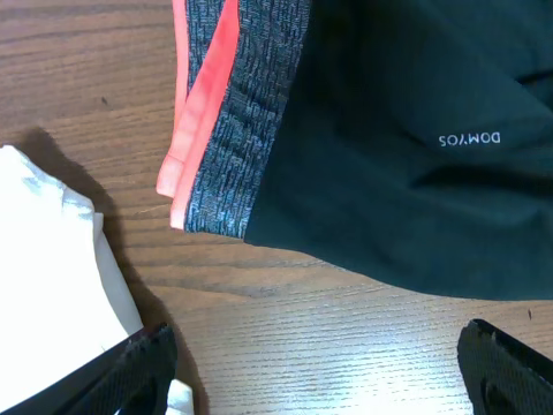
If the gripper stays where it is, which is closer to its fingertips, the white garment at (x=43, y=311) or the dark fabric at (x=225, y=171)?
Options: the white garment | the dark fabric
the dark fabric
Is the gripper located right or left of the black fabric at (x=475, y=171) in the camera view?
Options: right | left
left
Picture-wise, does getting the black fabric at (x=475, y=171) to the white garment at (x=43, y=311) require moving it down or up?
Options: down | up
down
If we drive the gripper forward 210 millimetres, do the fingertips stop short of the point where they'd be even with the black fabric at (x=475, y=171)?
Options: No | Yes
No
